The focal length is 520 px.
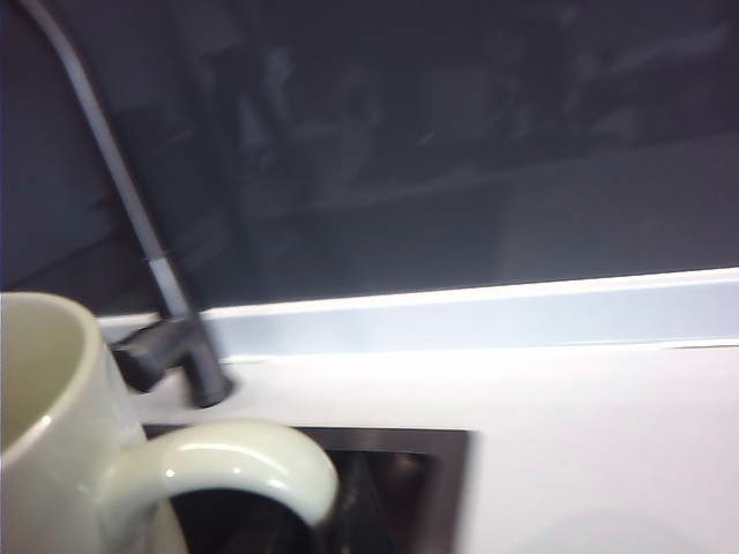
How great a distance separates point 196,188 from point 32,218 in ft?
0.672

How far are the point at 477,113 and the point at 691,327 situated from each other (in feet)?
0.738

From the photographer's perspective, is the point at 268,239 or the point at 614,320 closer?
the point at 614,320

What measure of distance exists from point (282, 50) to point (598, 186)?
0.872ft

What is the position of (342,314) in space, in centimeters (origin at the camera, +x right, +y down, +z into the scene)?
(-3.1, 3.6, 47.8)

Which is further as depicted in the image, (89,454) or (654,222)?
(654,222)

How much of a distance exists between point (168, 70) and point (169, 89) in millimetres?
15

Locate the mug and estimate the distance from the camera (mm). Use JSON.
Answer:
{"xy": [46, 428], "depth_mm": 75}

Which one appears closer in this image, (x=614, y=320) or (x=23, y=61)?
(x=614, y=320)

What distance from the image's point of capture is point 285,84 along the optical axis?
426 millimetres

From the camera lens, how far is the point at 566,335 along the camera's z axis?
0.423 metres

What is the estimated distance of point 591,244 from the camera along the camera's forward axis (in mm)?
411

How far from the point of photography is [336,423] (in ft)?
1.357

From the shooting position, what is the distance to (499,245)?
432 millimetres

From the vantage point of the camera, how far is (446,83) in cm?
39.6

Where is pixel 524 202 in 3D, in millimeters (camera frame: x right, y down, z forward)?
(117, -57, 414)

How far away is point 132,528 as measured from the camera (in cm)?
8.9

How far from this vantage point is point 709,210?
1.245 feet
